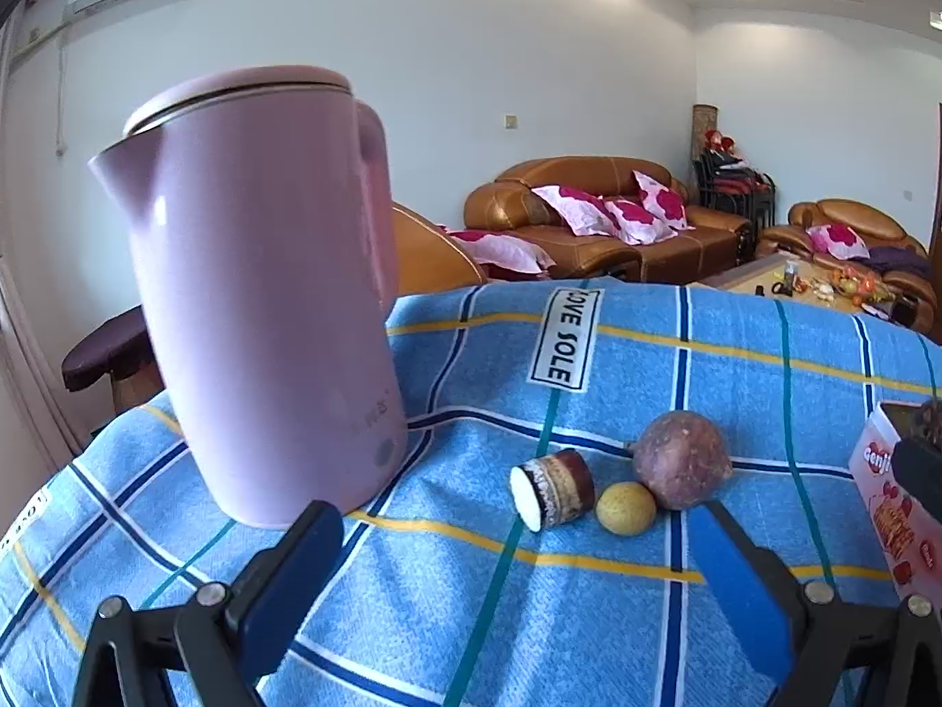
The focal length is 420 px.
From the middle of the image, which direction, right or left, should a sideways sweep go so that it meets the small yellow-green fruit at column 625, row 507 on its way to the border?
Answer:
Right.
Is it true that the small yellow-green fruit at column 625, row 507 is anywhere but the right half of the image?
Answer:
No.
